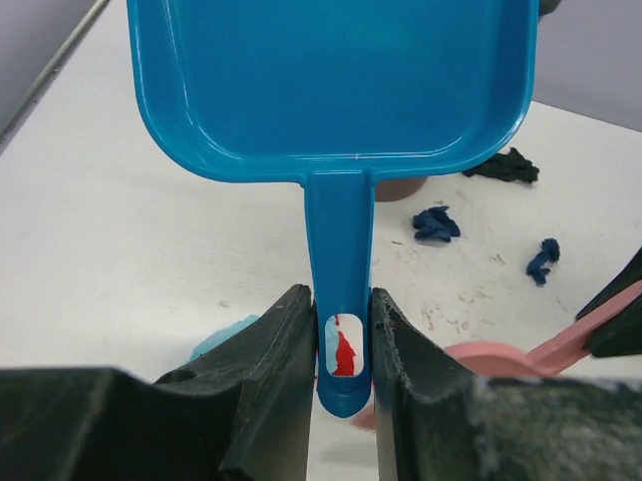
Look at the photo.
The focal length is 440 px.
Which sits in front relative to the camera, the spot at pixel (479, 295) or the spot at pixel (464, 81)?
the spot at pixel (464, 81)
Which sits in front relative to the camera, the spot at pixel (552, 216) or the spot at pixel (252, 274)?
the spot at pixel (252, 274)
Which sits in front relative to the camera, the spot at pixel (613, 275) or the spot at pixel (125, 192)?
the spot at pixel (125, 192)
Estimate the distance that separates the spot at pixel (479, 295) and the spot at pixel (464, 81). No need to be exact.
363 millimetres
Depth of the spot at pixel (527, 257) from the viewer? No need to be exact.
499 millimetres
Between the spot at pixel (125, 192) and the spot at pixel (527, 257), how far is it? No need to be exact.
443 millimetres
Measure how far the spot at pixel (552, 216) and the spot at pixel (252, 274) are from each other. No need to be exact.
398 millimetres
